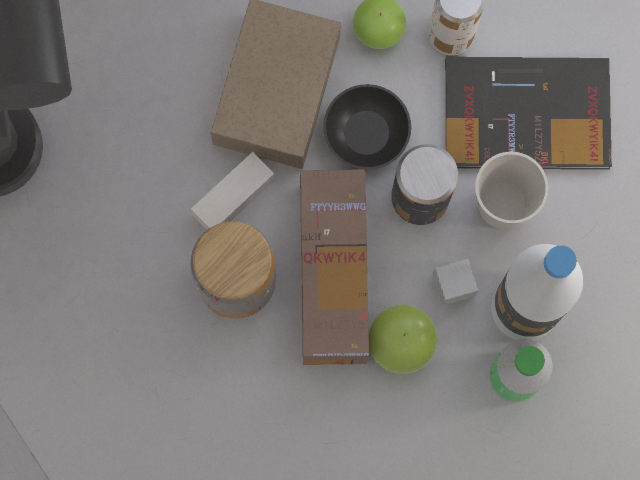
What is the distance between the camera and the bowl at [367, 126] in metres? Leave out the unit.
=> 2.20
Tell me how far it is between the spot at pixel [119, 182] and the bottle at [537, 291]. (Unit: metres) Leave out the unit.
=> 0.52
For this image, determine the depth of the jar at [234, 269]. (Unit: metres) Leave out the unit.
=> 2.04
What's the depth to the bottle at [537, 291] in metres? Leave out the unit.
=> 1.94
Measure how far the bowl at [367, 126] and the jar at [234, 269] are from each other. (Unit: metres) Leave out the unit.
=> 0.27
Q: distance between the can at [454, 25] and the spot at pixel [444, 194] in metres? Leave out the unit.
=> 0.19
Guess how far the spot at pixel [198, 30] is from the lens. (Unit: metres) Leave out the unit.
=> 2.22
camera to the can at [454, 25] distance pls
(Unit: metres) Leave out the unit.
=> 2.10
